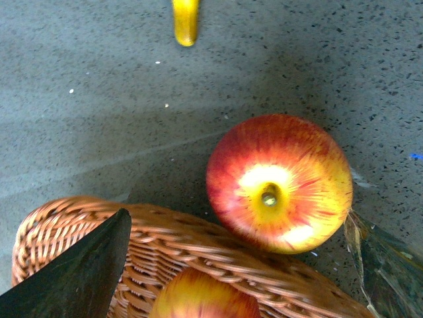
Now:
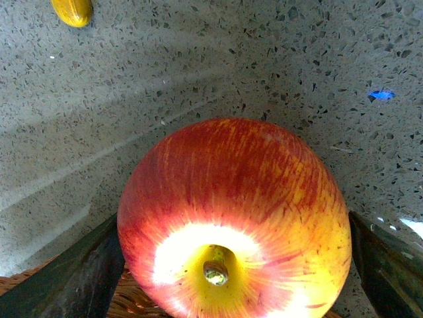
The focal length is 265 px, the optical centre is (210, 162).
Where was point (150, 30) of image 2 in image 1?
[232, 55]
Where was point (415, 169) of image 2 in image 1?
[396, 170]
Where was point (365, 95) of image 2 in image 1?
[367, 115]
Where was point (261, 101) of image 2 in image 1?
[298, 111]
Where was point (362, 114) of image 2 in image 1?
[364, 128]
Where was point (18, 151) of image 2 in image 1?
[107, 124]
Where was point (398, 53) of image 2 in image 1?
[389, 92]
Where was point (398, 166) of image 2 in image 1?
[384, 167]
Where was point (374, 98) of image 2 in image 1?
[372, 118]
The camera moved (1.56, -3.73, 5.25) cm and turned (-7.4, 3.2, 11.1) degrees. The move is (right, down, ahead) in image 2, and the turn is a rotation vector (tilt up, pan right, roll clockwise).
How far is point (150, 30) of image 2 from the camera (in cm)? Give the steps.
In image 1: (232, 55)
Lens distortion: small
With the camera's turn undone = (232, 55) rotated by (7.4, -3.2, -11.1) degrees = (192, 12)
Shift in x = 192 − 150 = 42 px
Pixels from centre = 192 − 210 = -18 px
Depth = (focal length × move right − pixels from centre × move ahead) / shift = (265 × 1.56 − (-18) × 5.25) / 42 = (413.4 − (-94.5)) / 42 = 507.9 / 42 = 12.1 cm
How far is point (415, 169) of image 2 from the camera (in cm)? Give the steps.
In image 1: (396, 170)
Lens distortion: small
With the camera's turn undone = (396, 170) rotated by (7.4, -3.2, -11.1) degrees = (372, 102)
Shift in y = 102 − 169 = -67 px
Pixels from centre = 102 − 162 = -60 px
Depth = (focal length × move down − pixels from centre × move ahead) / shift = (265 × (-3.73) − (-60) × 5.25) / (-67) = (-988.45 − (-315)) / (-67) = -673.45 / (-67) = 10.1 cm
